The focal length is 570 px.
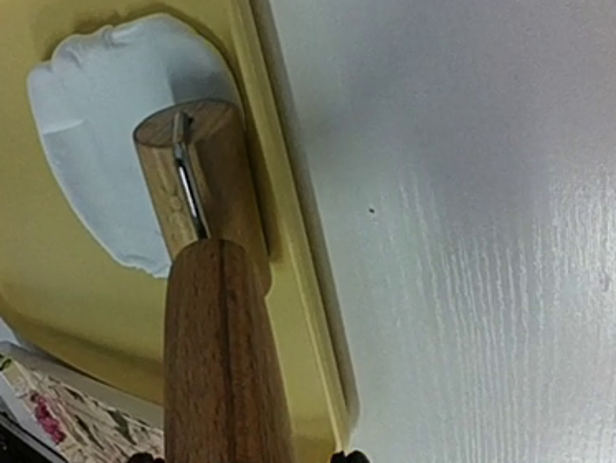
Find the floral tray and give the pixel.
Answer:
[65, 415]

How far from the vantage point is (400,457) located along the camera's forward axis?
8.24 inches

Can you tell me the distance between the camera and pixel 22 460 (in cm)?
62.7

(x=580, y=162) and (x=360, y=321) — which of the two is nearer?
(x=580, y=162)

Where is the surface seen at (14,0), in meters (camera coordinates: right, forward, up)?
(-0.123, 0.203, 0.096)

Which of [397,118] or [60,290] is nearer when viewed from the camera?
[397,118]

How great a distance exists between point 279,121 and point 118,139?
6.9 centimetres

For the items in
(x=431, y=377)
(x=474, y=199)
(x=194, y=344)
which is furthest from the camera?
(x=431, y=377)

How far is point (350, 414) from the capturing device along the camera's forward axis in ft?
0.69

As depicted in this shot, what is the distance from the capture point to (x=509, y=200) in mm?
133

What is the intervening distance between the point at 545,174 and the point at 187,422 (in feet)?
0.31

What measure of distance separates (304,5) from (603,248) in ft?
0.31

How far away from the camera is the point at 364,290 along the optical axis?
0.575ft

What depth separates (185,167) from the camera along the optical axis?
140 millimetres

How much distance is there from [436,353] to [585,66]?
0.322ft

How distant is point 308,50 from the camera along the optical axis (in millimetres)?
143

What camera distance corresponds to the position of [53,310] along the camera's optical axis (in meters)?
0.34

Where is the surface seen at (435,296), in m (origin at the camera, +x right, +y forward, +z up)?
(0.037, 0.161, -0.019)
